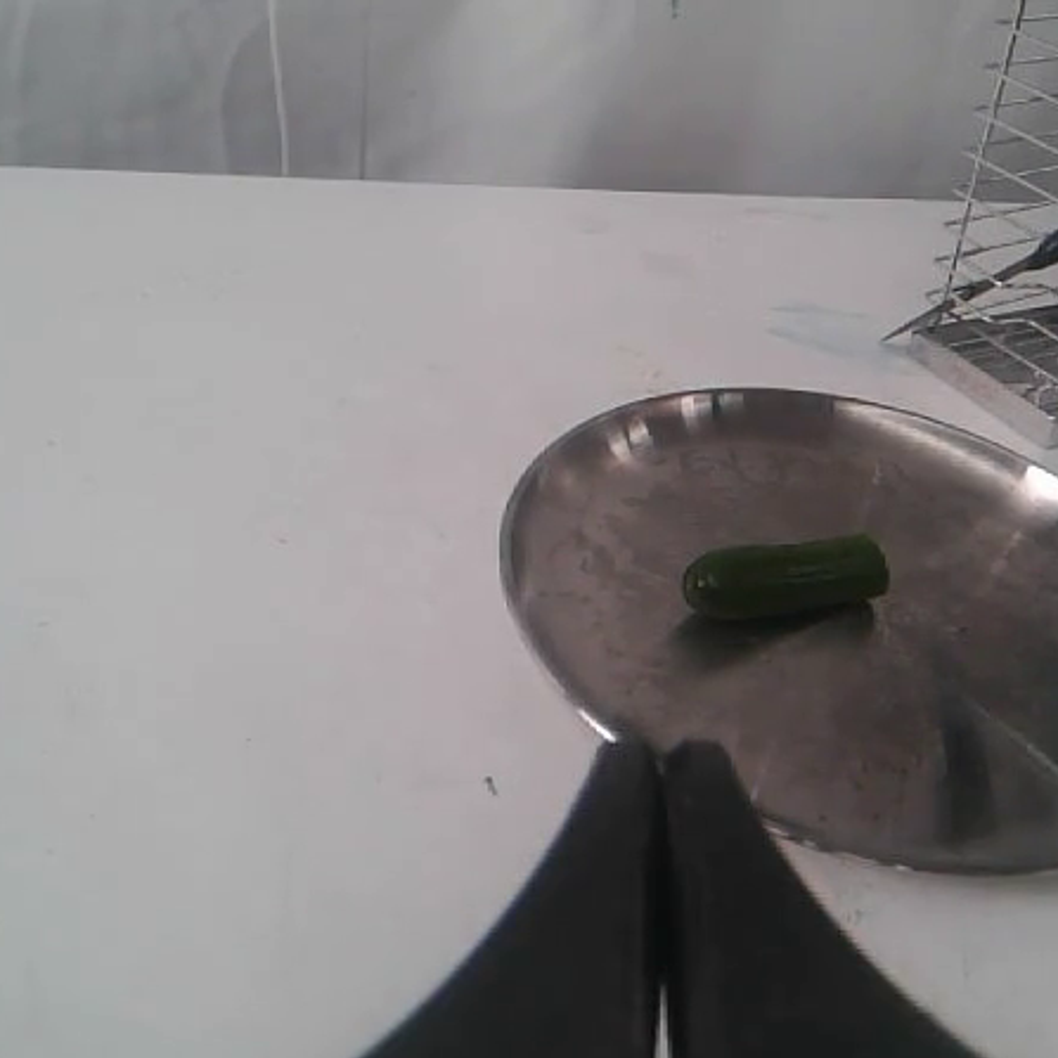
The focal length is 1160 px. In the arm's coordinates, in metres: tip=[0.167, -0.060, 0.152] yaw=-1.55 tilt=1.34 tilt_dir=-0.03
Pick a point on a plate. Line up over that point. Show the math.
Plate: pixel (1023, 711)
Where the gripper would land: below the image
Error right in the image ~ 0.155 m
Error up in the image ~ 0.204 m
Image right, in the arm's axes = (cos(yaw), sin(yaw)) = (cos(-1.55), sin(-1.55)) = (0.021, -1.000)
Image up, in the arm's axes = (-sin(yaw), cos(yaw)) = (1.000, 0.021)
Move = error right * image right + error up * image up = 0.155 * (0.021, -1.000) + 0.204 * (1.000, 0.021) = (0.207, -0.151) m
Target = tip + move = (0.167, -0.060) + (0.207, -0.151) = (0.374, -0.211) m
Distance to move = sqrt(0.207**2 + (-0.151)**2) = 0.256 m
Already lined up (within 0.02 m)? 0.256 >= 0.02, so no
